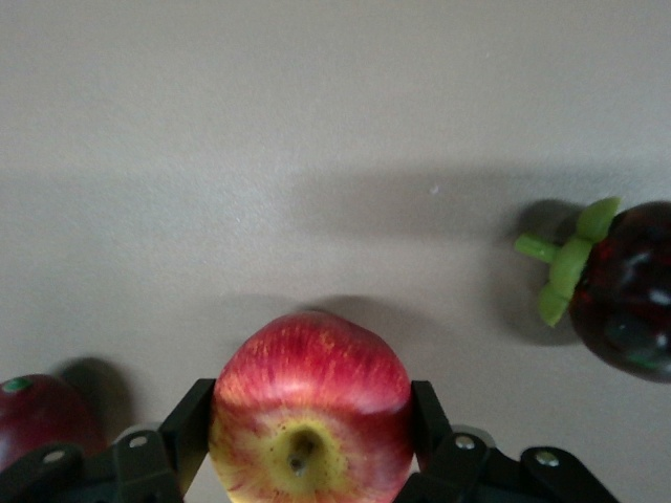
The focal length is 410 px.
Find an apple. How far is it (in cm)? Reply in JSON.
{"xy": [310, 418], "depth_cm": 12.6}
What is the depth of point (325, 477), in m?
0.129
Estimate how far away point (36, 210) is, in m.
0.197
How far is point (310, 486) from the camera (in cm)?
13.0
